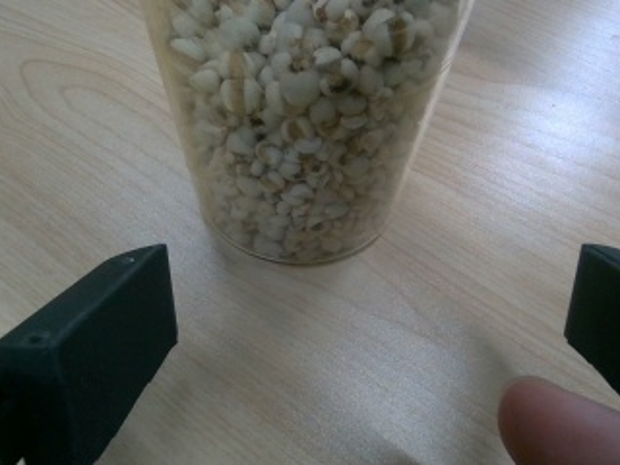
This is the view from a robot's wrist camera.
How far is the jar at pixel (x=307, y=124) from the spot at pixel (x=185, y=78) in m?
around 0.031 metres
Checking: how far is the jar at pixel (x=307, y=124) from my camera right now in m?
around 0.099 metres
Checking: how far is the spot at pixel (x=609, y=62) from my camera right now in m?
around 0.225 metres
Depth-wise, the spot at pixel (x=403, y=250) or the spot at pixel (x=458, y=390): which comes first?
the spot at pixel (x=458, y=390)
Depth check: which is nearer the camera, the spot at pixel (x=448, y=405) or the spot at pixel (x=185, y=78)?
the spot at pixel (x=185, y=78)
